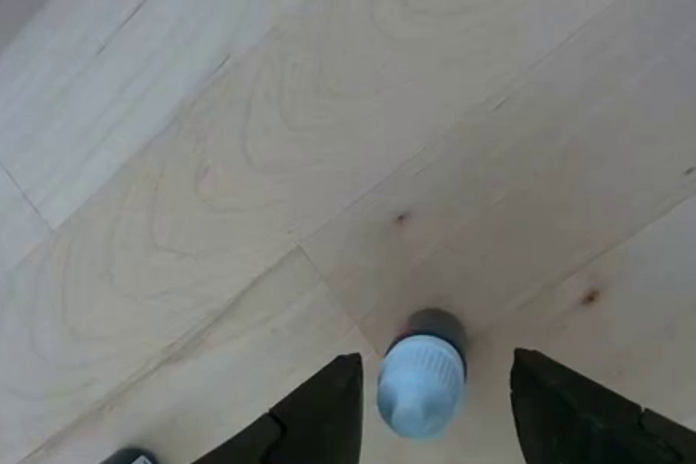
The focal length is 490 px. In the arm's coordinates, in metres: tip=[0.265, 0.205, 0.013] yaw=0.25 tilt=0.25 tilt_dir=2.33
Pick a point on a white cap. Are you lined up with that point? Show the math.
White cap: at (422, 372)
Spot straight below the gripper: (433, 364)
Offset right in the picture: about -0.002 m
Offset up in the picture: about 0.003 m
Picture right, in the arm's axes = (cos(yaw), sin(yaw)) = (cos(0.25), sin(0.25)) = (0.969, 0.247)
Picture up, in the arm's axes = (-sin(yaw), cos(yaw)) = (-0.247, 0.969)
Move = offset right * picture right + offset up * picture up = -0.002 * (0.969, 0.247) + 0.003 * (-0.247, 0.969) = (-0.003, 0.002) m
New position = tip + move = (0.265, 0.205) + (-0.003, 0.002) = (0.262, 0.207) m
Length of the move = sqrt((-0.003)^2 + 0.002^2) = 0.004 m
Lined up (within 0.02 m)? 0.004 < 0.02, so yes
